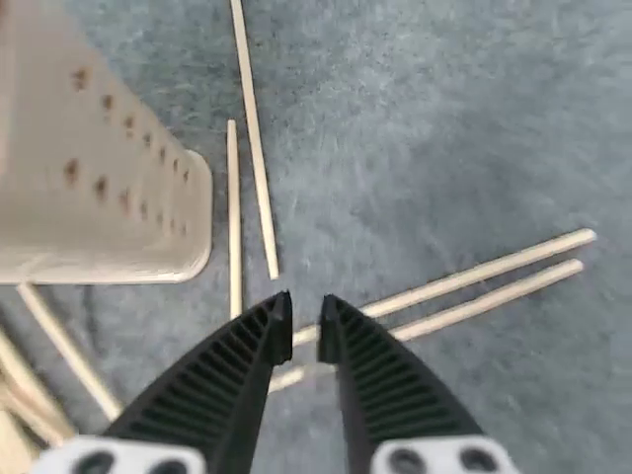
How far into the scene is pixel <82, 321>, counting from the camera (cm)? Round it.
Around 24 centimeters.
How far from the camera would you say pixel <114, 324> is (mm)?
Around 239 millimeters.
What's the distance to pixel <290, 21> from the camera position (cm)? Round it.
Around 27 centimeters.
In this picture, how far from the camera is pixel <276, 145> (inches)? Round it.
Around 10 inches.
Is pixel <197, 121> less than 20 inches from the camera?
Yep.
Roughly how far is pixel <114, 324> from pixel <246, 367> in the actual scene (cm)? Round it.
Around 17 centimeters.
